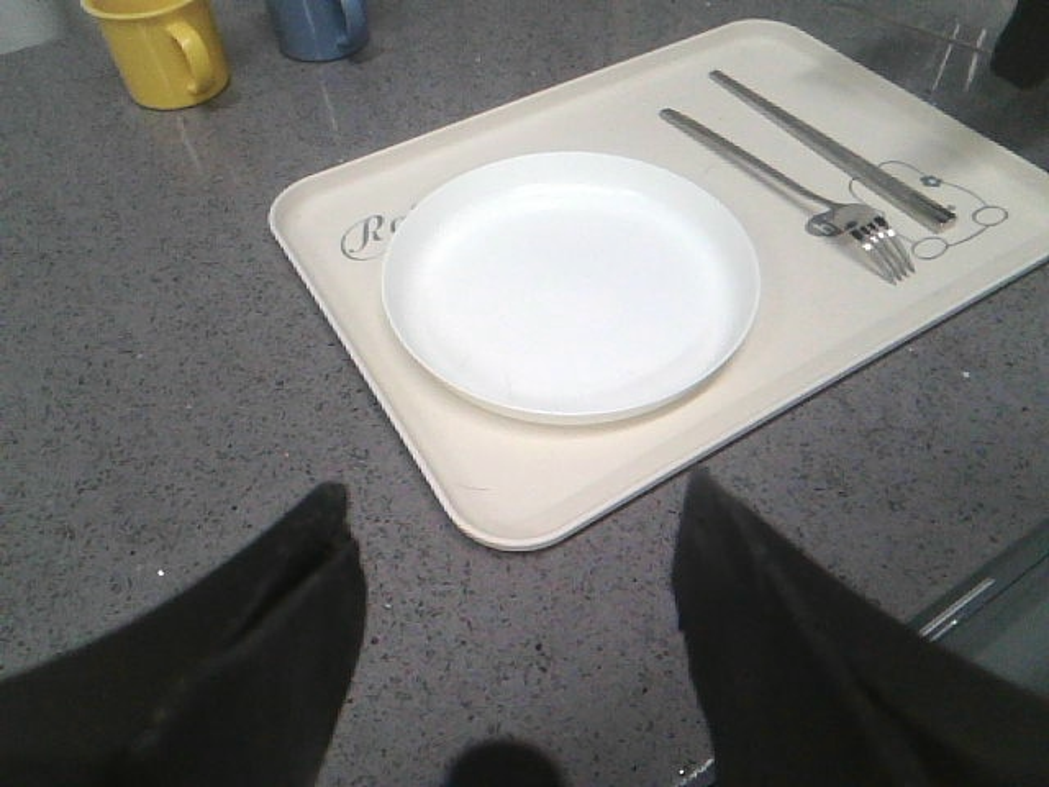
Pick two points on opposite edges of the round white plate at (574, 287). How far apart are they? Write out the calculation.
Physical span ~ 18.1 cm
Edge pixels: (382, 287), (758, 287)
Span in pixels = 758 - 382 = 376 px
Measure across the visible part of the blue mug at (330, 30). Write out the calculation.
Physical span ~ 6.3 cm
Edge pixels: (276, 30), (367, 30)
Span in pixels = 367 - 276 = 91 px
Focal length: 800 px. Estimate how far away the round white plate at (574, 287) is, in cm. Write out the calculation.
Depth = focal length * physical span / span in pixels = 800 * 18.1 / 376 = 38.5 cm
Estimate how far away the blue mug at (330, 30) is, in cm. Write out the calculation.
Depth = focal length * physical span / span in pixels = 800 * 6.3 / 91 = 55.4 cm
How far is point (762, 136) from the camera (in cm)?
48.1
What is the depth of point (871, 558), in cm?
30.7
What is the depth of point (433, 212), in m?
0.426
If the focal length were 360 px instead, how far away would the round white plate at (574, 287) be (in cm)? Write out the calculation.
Depth = focal length * physical span / span in pixels = 360 * 18.1 / 376 = 17.3 cm
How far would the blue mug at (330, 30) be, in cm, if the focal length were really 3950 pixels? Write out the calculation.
Depth = focal length * physical span / span in pixels = 3950 * 6.3 / 91 = 273.5 cm
